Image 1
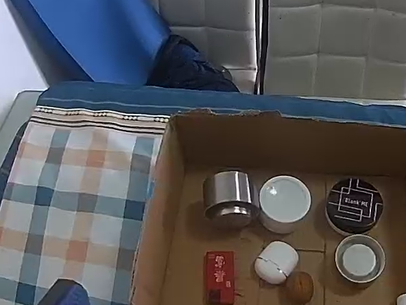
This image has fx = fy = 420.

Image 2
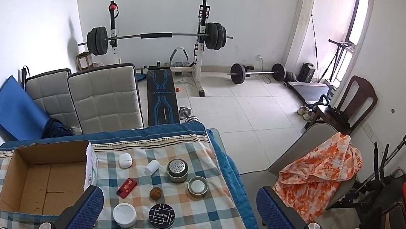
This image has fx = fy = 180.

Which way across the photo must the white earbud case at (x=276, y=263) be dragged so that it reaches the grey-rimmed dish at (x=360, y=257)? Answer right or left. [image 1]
Right
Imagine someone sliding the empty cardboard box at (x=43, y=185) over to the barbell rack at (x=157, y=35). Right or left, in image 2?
Right
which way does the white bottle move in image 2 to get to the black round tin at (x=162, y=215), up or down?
Down
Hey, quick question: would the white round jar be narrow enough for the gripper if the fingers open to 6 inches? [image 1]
Yes
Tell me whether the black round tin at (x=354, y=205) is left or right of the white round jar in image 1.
Right
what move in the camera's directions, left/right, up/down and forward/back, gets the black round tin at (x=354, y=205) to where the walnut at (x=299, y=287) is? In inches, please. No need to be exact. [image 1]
Left 3 inches, then down 4 inches, then back 2 inches
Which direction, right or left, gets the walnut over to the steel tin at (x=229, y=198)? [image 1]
Left
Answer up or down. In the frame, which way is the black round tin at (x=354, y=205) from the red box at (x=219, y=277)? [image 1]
Up
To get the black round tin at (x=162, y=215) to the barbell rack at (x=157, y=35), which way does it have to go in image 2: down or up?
Up
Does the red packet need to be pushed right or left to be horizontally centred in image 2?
Right
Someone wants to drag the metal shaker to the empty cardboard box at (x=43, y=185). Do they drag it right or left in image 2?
Left
